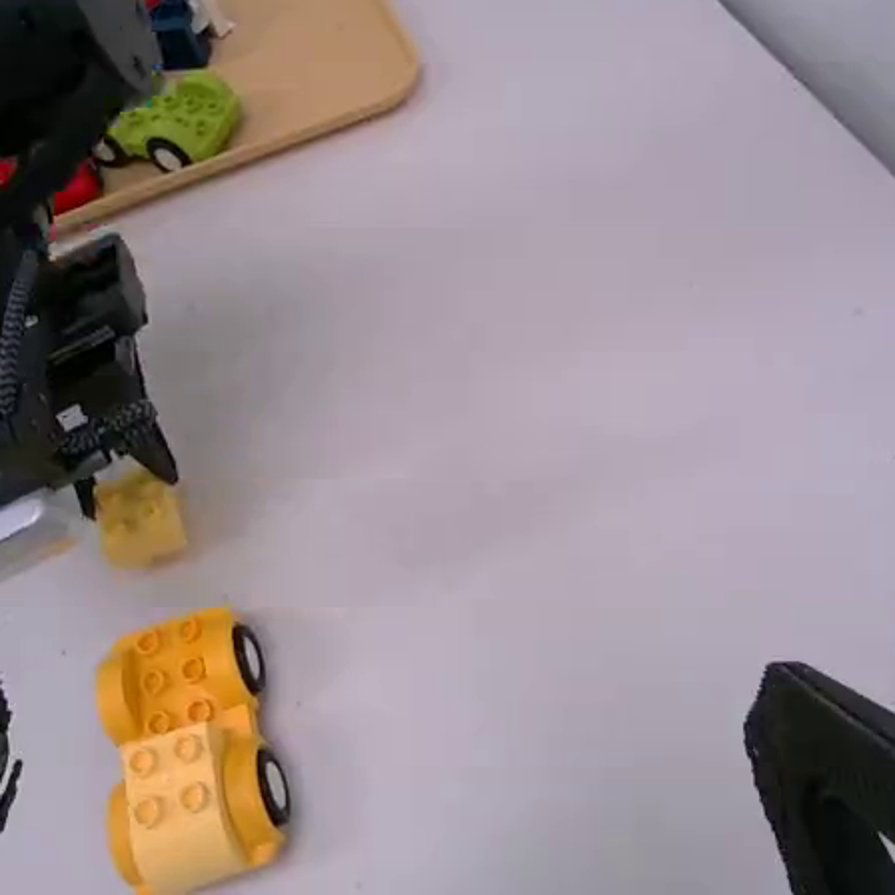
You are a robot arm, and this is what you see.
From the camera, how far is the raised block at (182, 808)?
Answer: 258 mm.
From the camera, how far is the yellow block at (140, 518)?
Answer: 333 mm.
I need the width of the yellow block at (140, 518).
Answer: 35 mm.
